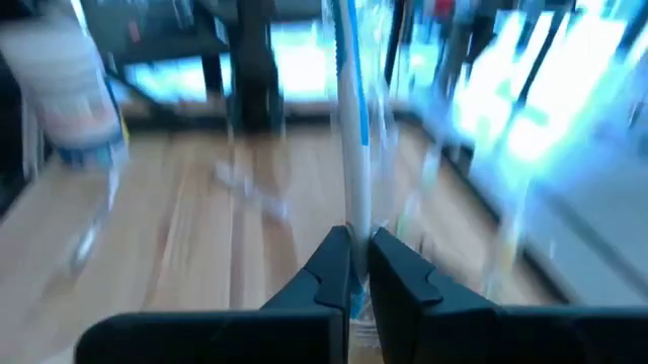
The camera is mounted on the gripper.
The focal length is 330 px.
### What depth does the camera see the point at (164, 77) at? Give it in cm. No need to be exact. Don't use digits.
Eighty-eight centimetres

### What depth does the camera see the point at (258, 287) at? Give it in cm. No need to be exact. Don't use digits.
Forty-one centimetres

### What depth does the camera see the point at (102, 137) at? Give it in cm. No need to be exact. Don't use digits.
Fifty-one centimetres

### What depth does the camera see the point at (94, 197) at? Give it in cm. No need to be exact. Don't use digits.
Fifty-one centimetres

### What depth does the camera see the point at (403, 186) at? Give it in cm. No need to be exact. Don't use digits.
Sixty centimetres

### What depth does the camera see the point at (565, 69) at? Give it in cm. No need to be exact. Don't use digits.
Three hundred thirty centimetres

